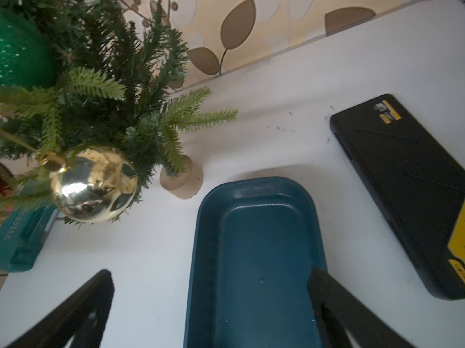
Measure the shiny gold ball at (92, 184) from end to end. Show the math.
Real span ≈ 5.5 cm
Endpoints: (89, 222), (97, 146)
Apparent span = √((97 − 89)² + (222 − 146)²) = 76 px
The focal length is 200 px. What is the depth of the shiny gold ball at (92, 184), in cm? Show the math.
Depth = focal length × real span / apparent span = 200 × 5.5 / 76 = 14.5 cm
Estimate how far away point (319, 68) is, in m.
0.409
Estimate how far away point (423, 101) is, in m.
0.298
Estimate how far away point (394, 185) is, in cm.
24.9
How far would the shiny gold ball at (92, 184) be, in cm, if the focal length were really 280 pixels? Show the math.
Depth = focal length × real span / apparent span = 280 × 5.5 / 76 = 20.3 cm
